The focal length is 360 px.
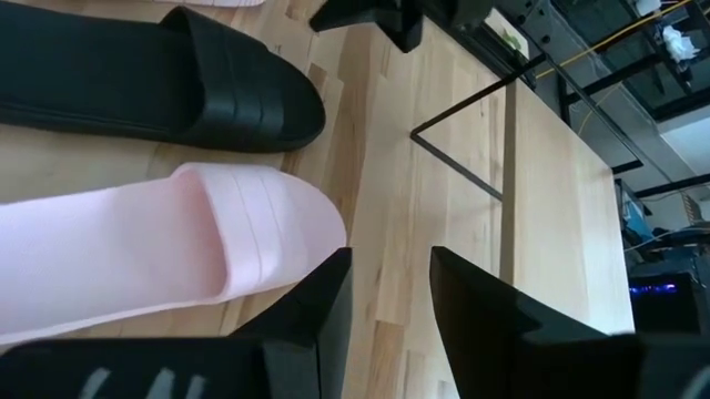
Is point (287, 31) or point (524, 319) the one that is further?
point (287, 31)

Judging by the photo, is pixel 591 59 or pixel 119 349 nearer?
pixel 119 349

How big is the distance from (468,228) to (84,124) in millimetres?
414

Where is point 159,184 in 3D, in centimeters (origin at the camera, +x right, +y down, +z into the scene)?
(-13.9, -1.1, 24.4)

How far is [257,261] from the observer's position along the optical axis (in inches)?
9.25

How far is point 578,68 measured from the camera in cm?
337.7

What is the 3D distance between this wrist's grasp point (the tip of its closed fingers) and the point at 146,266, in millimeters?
190

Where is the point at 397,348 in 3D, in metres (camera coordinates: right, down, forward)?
(0.035, 0.147, 0.355)

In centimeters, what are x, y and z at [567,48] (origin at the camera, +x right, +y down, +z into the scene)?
(195.1, -144.7, 337.9)

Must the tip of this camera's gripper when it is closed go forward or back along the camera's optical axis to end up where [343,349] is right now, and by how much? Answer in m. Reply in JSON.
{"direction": "back", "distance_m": 0.024}

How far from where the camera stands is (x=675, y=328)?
7.163 ft

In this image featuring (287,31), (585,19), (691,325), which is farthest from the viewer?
(585,19)

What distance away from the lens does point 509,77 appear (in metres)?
0.35

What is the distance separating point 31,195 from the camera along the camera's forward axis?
8.77 inches

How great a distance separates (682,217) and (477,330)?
15.379ft

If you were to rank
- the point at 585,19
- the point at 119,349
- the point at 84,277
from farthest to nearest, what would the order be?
1. the point at 585,19
2. the point at 84,277
3. the point at 119,349

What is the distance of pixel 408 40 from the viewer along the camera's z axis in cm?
34.4

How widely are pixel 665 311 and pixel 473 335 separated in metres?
2.98

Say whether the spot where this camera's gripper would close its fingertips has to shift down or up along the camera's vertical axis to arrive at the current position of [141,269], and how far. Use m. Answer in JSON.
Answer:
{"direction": "down", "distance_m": 0.025}

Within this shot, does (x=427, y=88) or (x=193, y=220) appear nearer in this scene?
(x=193, y=220)

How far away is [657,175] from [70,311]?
489.7 cm

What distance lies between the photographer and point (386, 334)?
1.155 feet

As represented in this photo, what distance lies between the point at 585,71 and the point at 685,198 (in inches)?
65.44

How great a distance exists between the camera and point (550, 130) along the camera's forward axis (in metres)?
0.36

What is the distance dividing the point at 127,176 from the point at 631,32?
3025 mm

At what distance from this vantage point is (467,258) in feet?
1.50

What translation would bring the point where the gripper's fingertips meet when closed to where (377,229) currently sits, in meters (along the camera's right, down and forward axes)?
(0.006, 0.013, 0.274)
